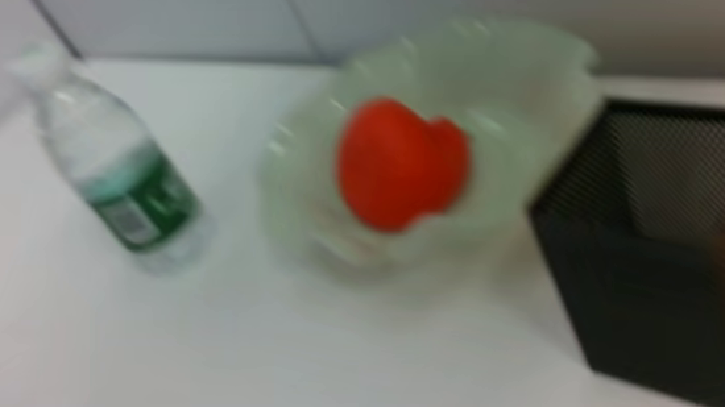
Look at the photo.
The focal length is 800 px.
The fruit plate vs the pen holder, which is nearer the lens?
The pen holder
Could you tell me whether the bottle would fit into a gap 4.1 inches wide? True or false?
True
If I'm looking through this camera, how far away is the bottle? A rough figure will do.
20 inches
